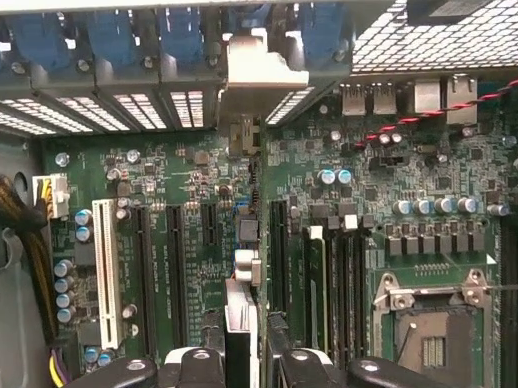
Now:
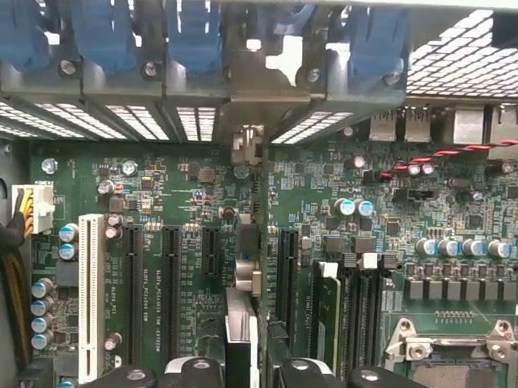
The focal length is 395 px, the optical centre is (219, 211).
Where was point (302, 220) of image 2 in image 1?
[289, 192]
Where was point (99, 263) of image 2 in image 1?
[112, 242]
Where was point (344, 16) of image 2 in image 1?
[296, 9]
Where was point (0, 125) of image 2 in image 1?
[22, 123]
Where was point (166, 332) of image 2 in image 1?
[176, 300]
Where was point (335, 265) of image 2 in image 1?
[320, 227]
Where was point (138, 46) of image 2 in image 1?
[137, 45]
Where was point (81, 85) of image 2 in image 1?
[94, 79]
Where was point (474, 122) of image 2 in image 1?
[432, 93]
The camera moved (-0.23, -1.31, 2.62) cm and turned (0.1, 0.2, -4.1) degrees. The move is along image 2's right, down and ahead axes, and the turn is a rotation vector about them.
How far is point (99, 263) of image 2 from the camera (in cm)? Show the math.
Same point in image 1: (112, 242)
Lens distortion: small
Corrected for the turn = (112, 242) rotated by (-0.1, -0.2, 4.1) degrees = (109, 235)
Shift in y = 235 − 263 = -28 px
Pixels from centre = 235 − 211 = 24 px
Depth = (focal length × move down − pixels from centre × move ahead) ÷ shift = (395 × (-1.31) − 24 × 2.62) ÷ (-28) = (-517.45 − 62.88) ÷ (-28) = -580.33 ÷ (-28) = 20.7 cm
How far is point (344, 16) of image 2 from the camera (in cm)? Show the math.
Same point in image 1: (296, 9)
Lens distortion: small
Corrected for the turn = (296, 9) rotated by (-0.1, -0.2, 4.1) degrees = (309, 16)
Shift in x = 309 − 344 = -35 px
Pixels from centre = 309 − 219 = 90 px
Depth = (focal length × move right − pixels from centre × move ahead) ÷ shift = (395 × (-0.23) − 90 × 2.62) ÷ (-35) = (-90.85 − 235.8) ÷ (-35) = -326.65 ÷ (-35) = 9.3 cm
